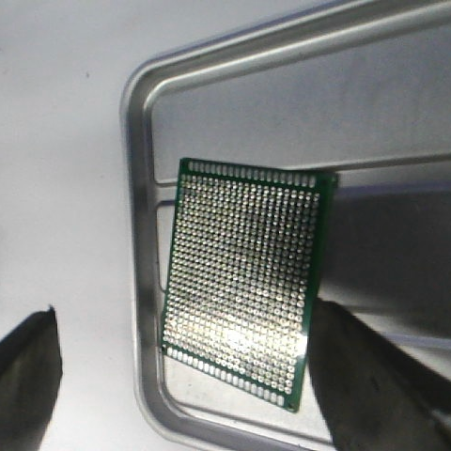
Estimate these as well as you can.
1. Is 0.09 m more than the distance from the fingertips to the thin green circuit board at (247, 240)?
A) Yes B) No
A) Yes
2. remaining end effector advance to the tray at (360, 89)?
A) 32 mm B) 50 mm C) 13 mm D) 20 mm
B) 50 mm
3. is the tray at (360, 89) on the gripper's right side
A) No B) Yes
B) Yes
